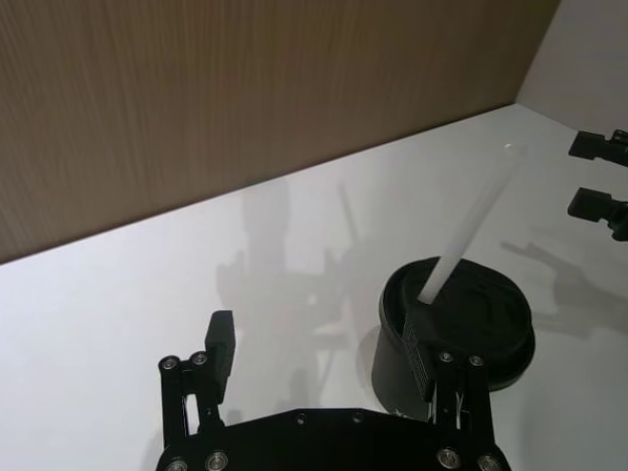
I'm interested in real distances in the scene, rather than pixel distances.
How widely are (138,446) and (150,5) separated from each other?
0.302 m

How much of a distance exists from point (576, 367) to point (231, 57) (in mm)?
407

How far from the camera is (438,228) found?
45.8cm

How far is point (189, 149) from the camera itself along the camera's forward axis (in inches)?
16.11

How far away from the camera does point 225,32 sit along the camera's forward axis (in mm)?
353

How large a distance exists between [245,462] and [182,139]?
34.3cm

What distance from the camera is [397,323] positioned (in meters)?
0.240

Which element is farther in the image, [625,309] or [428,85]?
[428,85]

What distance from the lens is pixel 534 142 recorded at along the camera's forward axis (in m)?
0.659

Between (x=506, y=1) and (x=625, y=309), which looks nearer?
(x=625, y=309)

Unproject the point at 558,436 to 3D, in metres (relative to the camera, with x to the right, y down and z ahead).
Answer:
(0.179, 0.148, 0.304)

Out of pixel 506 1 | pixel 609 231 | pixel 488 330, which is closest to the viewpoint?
pixel 488 330

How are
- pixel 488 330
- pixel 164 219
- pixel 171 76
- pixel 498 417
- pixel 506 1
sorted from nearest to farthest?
pixel 488 330
pixel 498 417
pixel 171 76
pixel 164 219
pixel 506 1

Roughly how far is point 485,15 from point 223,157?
0.431m

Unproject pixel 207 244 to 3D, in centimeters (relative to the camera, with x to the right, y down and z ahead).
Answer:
(-9.9, 0.8, 38.2)

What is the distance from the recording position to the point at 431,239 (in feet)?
1.456

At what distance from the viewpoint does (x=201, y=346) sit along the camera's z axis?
30.8 cm

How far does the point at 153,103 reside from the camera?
0.351m

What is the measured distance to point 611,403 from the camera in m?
0.336

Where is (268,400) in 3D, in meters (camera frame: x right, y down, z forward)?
(-0.032, 0.115, 0.286)

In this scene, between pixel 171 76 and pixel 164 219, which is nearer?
pixel 171 76

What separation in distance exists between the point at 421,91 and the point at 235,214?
14.26 inches

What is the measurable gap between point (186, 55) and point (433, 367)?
0.314m
